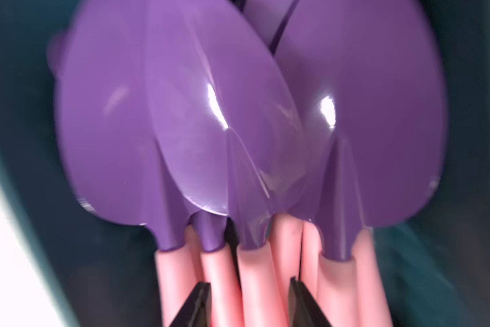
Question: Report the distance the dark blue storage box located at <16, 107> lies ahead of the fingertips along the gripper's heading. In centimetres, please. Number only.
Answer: 1.9

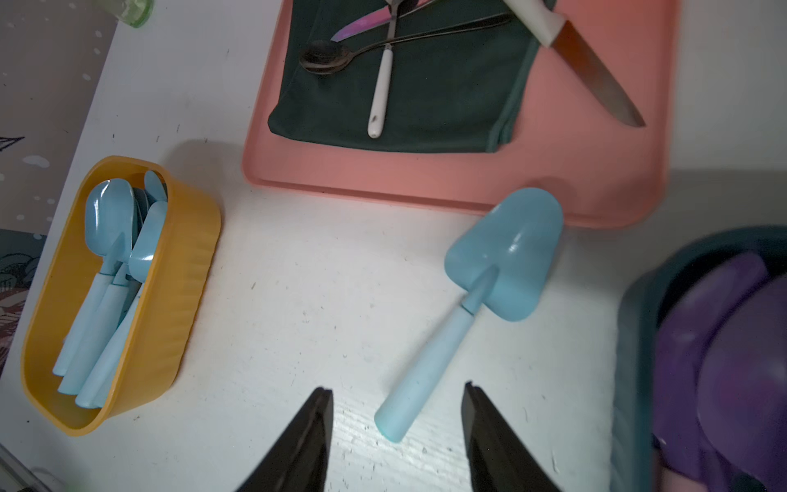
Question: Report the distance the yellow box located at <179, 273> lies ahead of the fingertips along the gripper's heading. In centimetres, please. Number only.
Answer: 16.9

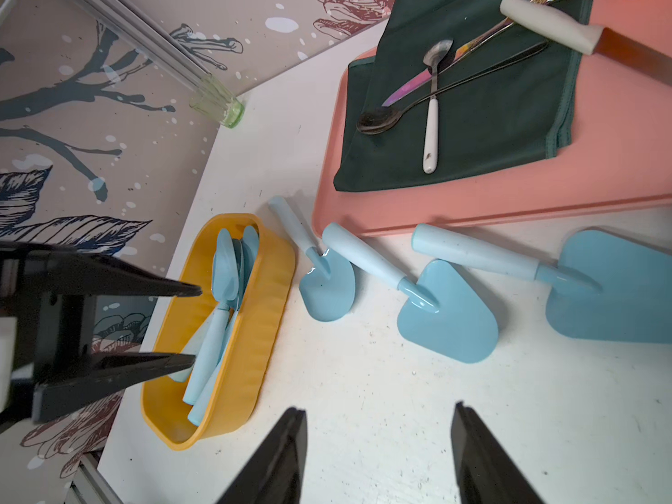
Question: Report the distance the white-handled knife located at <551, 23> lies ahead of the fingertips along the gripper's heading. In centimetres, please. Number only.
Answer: 26.9

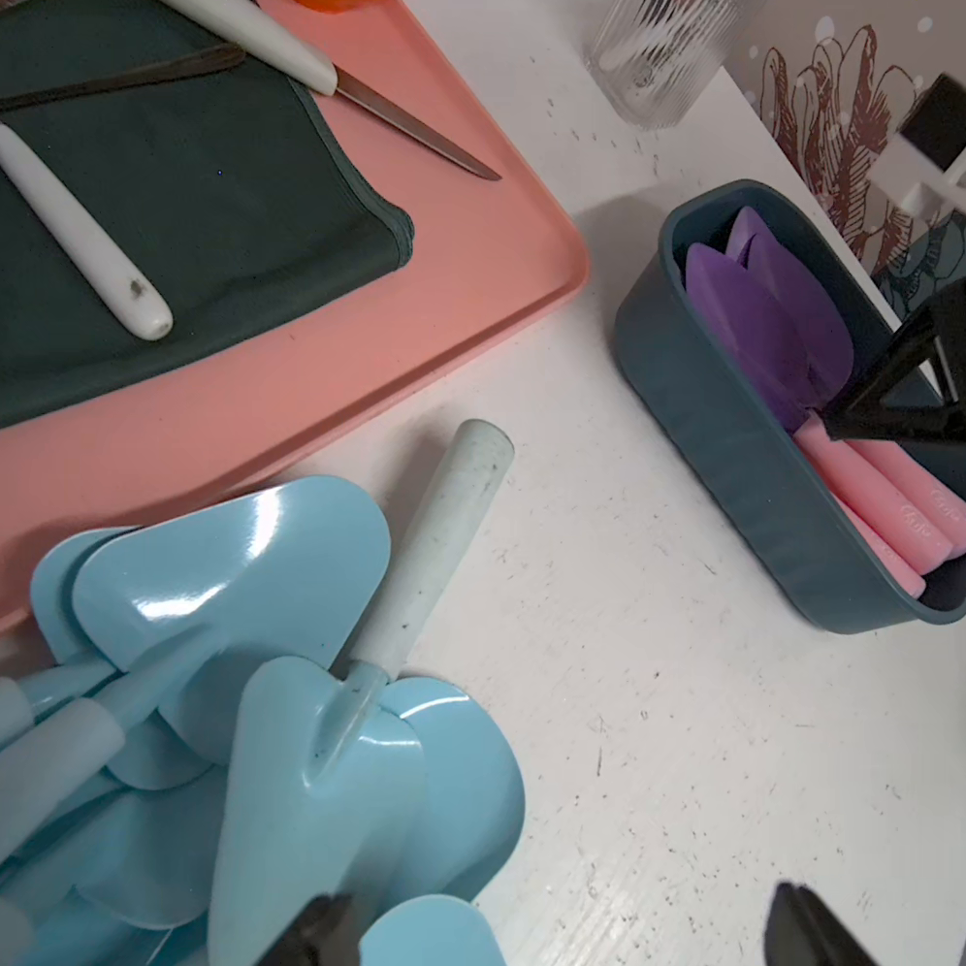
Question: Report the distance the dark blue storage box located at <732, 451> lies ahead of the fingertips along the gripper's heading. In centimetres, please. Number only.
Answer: 25.5

